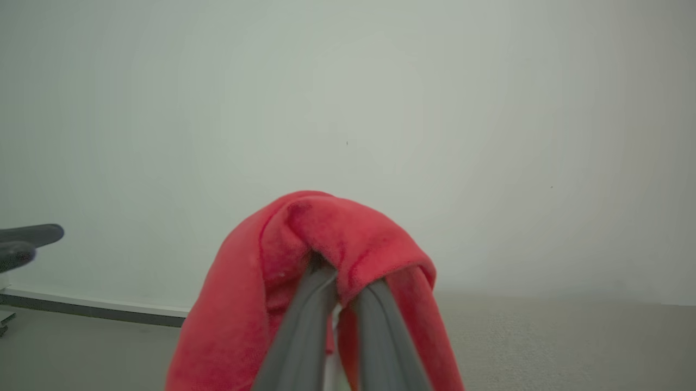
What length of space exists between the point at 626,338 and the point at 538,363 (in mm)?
176

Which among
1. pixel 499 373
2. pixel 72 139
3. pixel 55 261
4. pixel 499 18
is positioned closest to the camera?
pixel 499 373

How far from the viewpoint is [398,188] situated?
0.675m

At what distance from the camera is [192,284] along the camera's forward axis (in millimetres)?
755

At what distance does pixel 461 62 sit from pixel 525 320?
54.6 centimetres

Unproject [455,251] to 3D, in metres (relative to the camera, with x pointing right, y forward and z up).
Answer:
(0.300, 0.723, -0.094)

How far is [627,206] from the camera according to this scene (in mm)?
677

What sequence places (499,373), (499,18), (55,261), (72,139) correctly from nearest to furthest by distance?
(499,373), (499,18), (72,139), (55,261)

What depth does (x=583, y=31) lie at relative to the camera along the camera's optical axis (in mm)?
560

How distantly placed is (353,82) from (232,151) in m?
0.334

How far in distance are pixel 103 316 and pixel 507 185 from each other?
1.223 metres

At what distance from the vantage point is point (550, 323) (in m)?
0.411

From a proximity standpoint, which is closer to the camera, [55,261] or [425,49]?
[425,49]

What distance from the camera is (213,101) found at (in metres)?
0.620

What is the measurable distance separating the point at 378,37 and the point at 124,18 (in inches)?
22.74

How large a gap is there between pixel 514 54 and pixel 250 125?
631mm

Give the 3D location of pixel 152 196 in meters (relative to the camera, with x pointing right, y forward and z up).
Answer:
(-0.507, 0.684, 0.052)

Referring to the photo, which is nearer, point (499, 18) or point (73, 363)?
point (499, 18)

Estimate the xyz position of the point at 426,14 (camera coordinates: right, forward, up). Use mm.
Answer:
(174, 563, 442)

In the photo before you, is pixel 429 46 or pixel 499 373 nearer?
pixel 499 373

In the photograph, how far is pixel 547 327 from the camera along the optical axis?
0.401 meters

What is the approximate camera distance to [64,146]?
2.125ft

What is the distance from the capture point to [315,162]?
0.658 m
